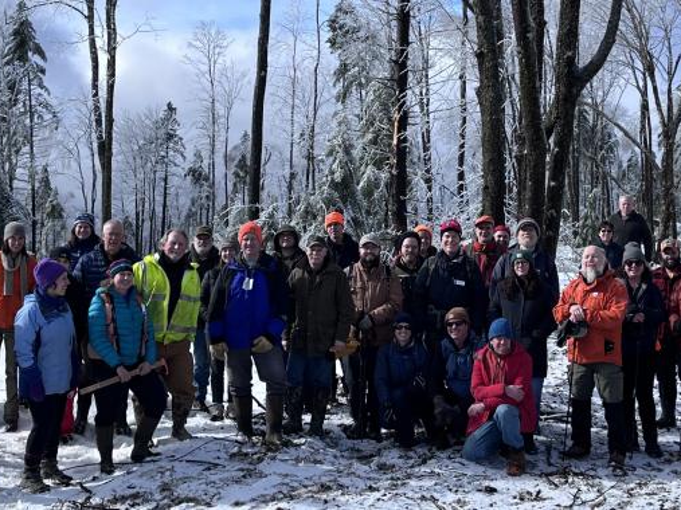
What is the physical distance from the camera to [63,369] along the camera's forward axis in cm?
534

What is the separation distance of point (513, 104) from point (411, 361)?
9.32 metres

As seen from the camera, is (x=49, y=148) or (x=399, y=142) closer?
(x=399, y=142)

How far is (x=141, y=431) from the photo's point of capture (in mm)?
5801

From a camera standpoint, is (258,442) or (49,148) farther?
(49,148)

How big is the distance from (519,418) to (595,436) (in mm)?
1418

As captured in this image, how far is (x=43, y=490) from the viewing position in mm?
5215

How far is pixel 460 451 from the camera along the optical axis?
6.21 meters

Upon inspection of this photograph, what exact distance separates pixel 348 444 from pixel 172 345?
6.16ft

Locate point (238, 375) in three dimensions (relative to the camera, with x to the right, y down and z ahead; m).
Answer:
(-0.94, 1.11, 6.32)

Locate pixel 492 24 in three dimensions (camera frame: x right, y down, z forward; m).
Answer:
(1.88, -2.85, 8.58)

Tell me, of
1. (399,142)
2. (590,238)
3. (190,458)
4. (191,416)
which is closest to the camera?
(190,458)

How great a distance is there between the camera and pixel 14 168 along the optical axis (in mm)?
30575

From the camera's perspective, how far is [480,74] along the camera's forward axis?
28.5ft

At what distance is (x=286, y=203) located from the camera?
683 inches

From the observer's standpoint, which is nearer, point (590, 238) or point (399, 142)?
point (399, 142)

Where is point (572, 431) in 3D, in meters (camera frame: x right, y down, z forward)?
(2.08, 1.59, 6.24)

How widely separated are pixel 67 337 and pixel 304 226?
1234 cm

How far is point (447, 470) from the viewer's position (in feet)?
18.8

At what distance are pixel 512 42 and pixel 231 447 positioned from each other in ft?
32.0

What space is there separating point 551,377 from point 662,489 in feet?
12.9

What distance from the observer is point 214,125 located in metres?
38.7

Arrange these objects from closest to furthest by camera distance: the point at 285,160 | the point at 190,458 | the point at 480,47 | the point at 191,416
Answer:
the point at 190,458
the point at 191,416
the point at 480,47
the point at 285,160
